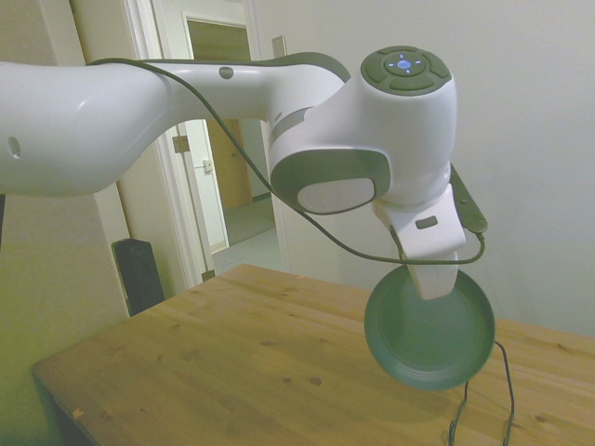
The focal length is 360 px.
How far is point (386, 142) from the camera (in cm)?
30.3
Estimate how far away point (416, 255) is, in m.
0.366
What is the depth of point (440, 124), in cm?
29.2
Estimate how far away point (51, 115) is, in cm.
27.3
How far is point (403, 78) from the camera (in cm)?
27.7
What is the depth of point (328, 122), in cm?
30.6
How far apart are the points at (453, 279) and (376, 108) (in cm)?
21.7
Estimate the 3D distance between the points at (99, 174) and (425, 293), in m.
0.352
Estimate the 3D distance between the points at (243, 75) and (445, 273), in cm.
29.8
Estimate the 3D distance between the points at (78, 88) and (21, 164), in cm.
7.3
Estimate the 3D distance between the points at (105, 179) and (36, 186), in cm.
5.0
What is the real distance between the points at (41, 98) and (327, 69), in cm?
25.5
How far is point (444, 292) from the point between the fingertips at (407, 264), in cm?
15.1
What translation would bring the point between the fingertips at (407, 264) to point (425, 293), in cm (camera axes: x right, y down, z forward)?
-2.7, 1.5, -15.5
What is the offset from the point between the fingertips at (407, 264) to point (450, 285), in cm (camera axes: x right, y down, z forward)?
0.0, 0.6, -15.9
